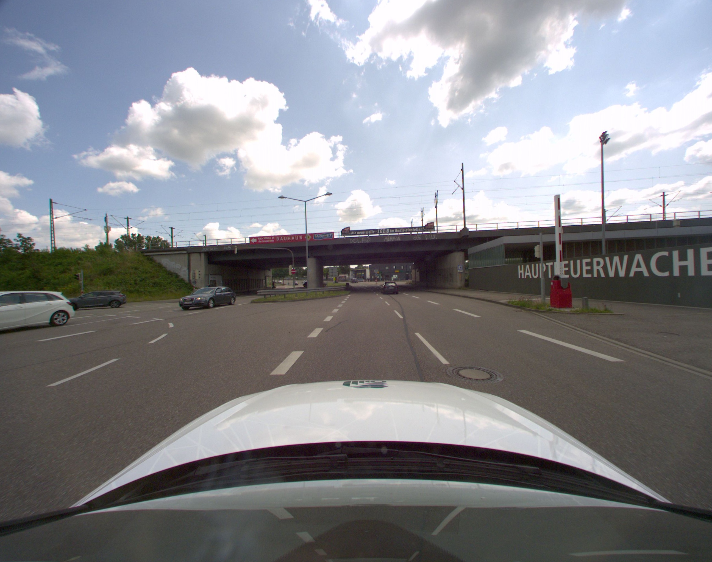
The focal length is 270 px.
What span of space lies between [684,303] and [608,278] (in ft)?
10.9

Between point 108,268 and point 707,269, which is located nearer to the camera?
point 707,269

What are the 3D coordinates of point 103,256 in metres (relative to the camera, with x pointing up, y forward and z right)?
(3.09, 37.20, -35.95)

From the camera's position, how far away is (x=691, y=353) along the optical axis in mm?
5076

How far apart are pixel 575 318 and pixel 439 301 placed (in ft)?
32.8

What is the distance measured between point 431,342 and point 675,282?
11.9 meters

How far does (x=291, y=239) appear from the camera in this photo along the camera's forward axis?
35991mm

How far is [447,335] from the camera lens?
7.33 metres

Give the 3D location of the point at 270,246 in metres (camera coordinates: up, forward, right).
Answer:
(4.51, 36.40, -12.39)

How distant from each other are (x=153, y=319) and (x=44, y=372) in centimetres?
927

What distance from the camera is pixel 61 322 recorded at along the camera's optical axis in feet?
37.8

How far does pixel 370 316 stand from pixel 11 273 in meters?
52.8

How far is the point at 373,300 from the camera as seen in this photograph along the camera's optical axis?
69.7 ft

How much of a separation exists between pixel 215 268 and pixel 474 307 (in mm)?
39175

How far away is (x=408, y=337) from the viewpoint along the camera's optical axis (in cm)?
728

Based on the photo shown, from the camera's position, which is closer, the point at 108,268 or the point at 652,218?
the point at 652,218

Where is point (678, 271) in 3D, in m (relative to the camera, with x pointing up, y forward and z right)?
(0.32, 10.66, 12.72)

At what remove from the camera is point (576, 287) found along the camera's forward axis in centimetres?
1583

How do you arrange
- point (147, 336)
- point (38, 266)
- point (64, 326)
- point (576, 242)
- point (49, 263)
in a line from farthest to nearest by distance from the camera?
point (49, 263)
point (38, 266)
point (576, 242)
point (64, 326)
point (147, 336)

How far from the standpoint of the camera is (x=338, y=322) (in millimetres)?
10054

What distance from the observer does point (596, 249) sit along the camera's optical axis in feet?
79.7

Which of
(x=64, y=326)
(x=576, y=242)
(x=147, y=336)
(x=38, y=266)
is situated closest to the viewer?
(x=147, y=336)

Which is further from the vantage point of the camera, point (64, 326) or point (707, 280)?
point (64, 326)
